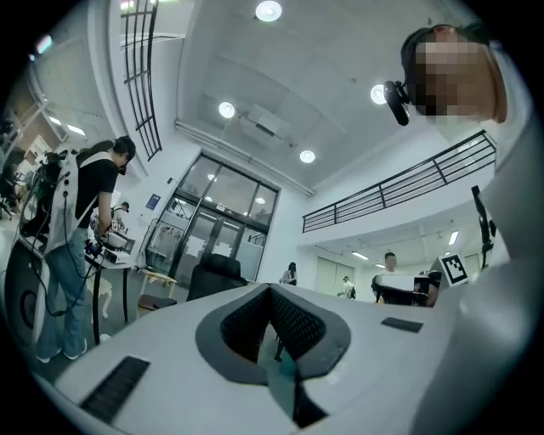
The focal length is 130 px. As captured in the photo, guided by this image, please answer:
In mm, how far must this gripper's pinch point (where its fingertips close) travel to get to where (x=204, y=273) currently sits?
1243

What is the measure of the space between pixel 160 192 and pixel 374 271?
400.36 inches

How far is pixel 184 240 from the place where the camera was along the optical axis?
3.460 meters

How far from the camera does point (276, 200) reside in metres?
5.371

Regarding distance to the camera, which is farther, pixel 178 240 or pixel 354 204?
pixel 354 204

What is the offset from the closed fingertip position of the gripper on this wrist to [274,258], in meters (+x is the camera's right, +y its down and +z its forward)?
(0.083, 1.390, 4.261)

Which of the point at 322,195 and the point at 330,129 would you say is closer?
the point at 330,129

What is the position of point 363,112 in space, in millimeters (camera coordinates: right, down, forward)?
(3054, -3500, 3015)

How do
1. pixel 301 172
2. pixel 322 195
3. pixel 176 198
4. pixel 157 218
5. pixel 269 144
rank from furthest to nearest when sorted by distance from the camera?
pixel 301 172 → pixel 322 195 → pixel 269 144 → pixel 176 198 → pixel 157 218

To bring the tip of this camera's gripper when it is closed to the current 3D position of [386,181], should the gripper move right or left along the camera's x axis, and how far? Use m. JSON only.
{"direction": "right", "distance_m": 3.035}

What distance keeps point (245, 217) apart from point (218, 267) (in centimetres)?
351.1

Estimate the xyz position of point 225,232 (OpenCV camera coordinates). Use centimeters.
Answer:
(-152.4, 49.6, 413.0)

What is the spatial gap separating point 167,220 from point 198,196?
1275 mm

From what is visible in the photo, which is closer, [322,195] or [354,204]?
[354,204]

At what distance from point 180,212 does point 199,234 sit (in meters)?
0.930

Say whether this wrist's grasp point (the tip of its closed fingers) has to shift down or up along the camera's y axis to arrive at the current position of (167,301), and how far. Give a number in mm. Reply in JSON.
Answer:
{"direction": "down", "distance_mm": 541}

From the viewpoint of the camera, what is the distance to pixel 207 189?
4284 millimetres

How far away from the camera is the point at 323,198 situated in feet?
16.123

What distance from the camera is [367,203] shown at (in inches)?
123.89

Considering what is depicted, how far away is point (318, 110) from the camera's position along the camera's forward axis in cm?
351.4

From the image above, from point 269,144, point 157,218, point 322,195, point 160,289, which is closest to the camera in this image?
point 160,289

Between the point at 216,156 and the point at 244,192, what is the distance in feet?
5.921

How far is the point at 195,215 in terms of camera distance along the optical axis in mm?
3808

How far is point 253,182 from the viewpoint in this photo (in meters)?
5.344

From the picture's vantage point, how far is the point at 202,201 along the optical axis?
398.5 centimetres

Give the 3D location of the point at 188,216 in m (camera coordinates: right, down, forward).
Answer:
(-2.662, -0.041, 3.706)

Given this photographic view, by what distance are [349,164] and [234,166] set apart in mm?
4515
